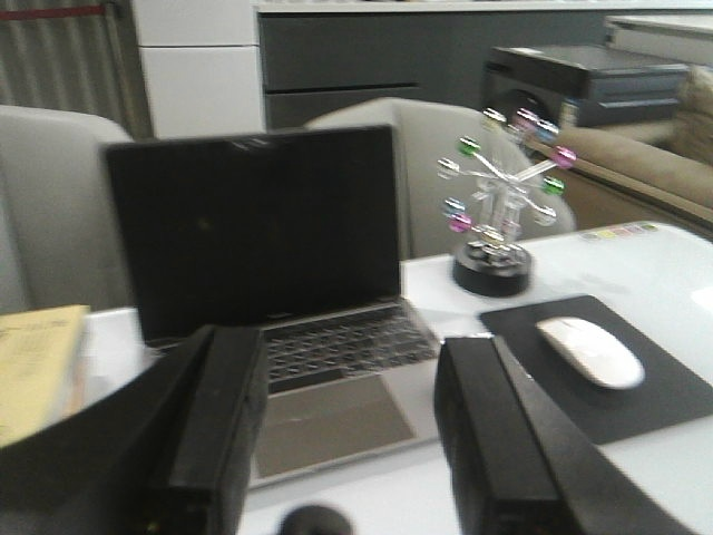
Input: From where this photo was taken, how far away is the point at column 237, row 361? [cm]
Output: The depth is 10 cm.
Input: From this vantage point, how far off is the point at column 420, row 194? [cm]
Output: Approximately 92 cm.
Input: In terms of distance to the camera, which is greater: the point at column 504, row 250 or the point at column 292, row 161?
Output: I'd go with the point at column 504, row 250.
